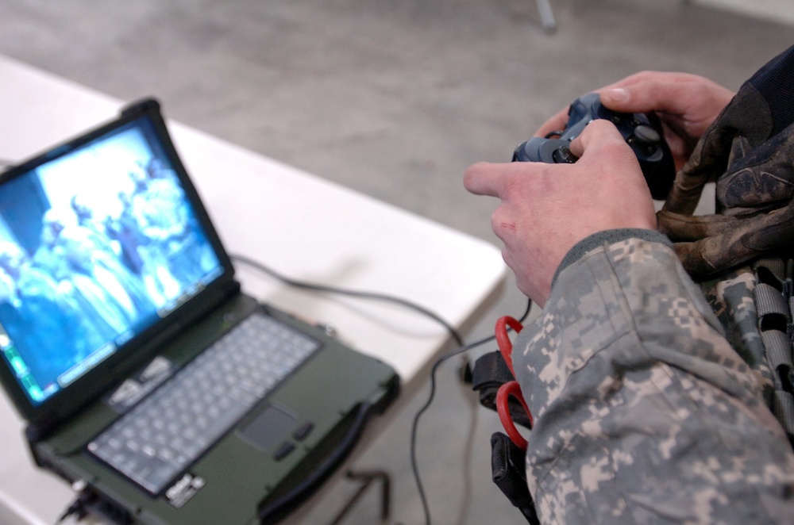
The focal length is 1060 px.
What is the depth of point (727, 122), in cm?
93.5
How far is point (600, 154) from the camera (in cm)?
88.2
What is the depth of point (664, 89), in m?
1.009
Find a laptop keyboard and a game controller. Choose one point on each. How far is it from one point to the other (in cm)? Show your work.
Laptop keyboard: at (201, 402), depth ≈ 110.3 cm
Game controller: at (626, 124), depth ≈ 98.6 cm
Difference in the image plane ≈ 49.7 cm
Depth difference = 110.3 − 98.6 = 11.7 cm
Total distance = √(difference in the image plane² + depth difference²) = √(49.7² + 11.7²) = 51.1 cm
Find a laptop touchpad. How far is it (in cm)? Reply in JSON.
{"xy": [268, 427], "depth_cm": 107.7}
